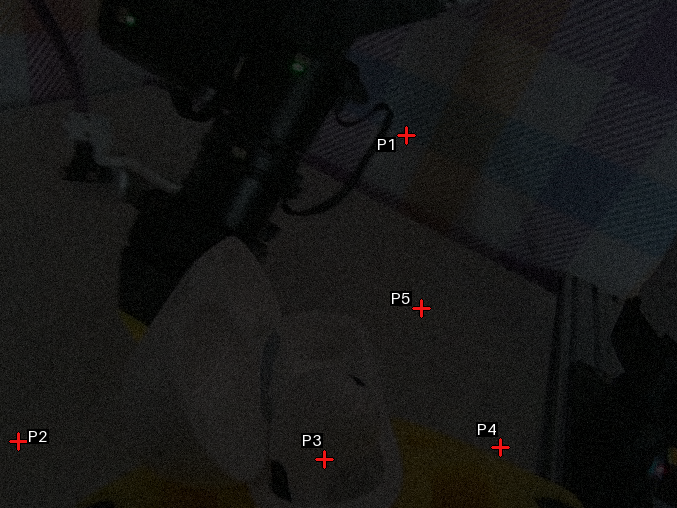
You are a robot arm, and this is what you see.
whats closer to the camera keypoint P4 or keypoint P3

keypoint P3

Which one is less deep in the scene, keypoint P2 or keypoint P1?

keypoint P2

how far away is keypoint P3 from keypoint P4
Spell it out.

thirty-nine centimetres

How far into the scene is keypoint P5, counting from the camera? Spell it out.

fifty-two centimetres

